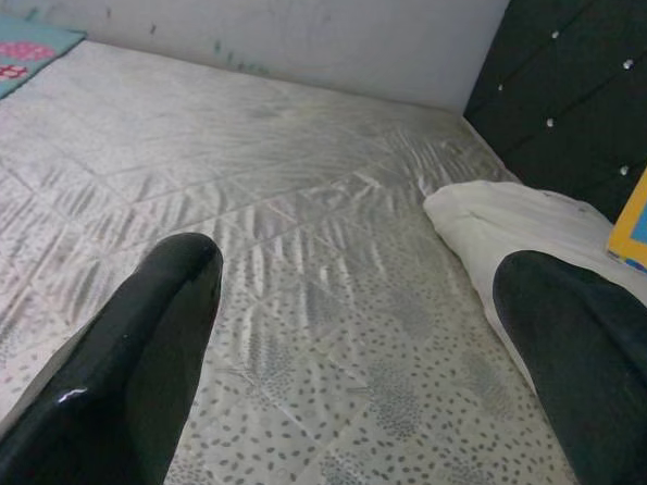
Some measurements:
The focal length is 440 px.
I'd like to know the distance between the surface at x=49, y=61 and the surface at x=644, y=214. Answer in centimeters. Roughly is fine. Don't use digits.
One hundred thirty centimetres.
How much distance separates the camera from the surface at x=49, y=61? Answer in centimeters. Roughly is fine. Don't use digits.
One hundred twelve centimetres.
Which one's further back, the surface at x=53, y=38 or the surface at x=392, y=390?
The surface at x=53, y=38.
Check whether the distance from the camera to the surface at x=245, y=146 exceeds 200 centimetres.
No.
Is the separation between the surface at x=347, y=371 and the camera under 120 centimetres?
Yes.
Determine the distance from the surface at x=245, y=146 to the surface at x=53, y=38. Answer in centimeters. Roughly is fine. Don't use digits.
Seventy centimetres.
The surface at x=644, y=214 vs the surface at x=44, y=336, which is nearer the lens?
The surface at x=644, y=214.
